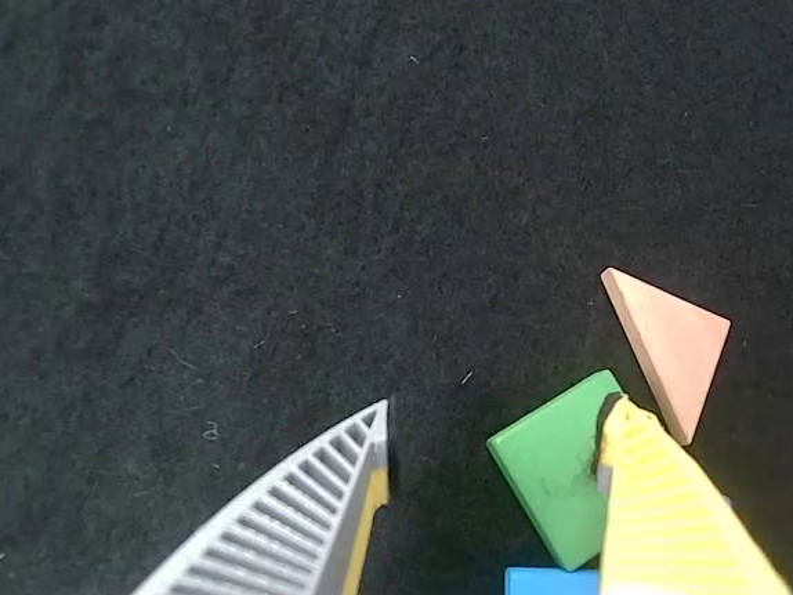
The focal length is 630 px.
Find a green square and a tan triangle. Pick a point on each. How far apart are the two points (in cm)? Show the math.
Green square: pixel (546, 476), depth ≈ 15.0 cm
Tan triangle: pixel (670, 345), depth ≈ 16.4 cm
Offset in the image plane ≈ 4.7 cm
Depth offset = 16.4 - 15.0 = 1.4 cm
Total distance = sqrt(offset in the image plane^2 + depth offset^2) = sqrt(4.7^2 + 1.4^2) = 4.9 cm
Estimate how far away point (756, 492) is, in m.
0.160
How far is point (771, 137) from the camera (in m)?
0.181
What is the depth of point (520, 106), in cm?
17.7
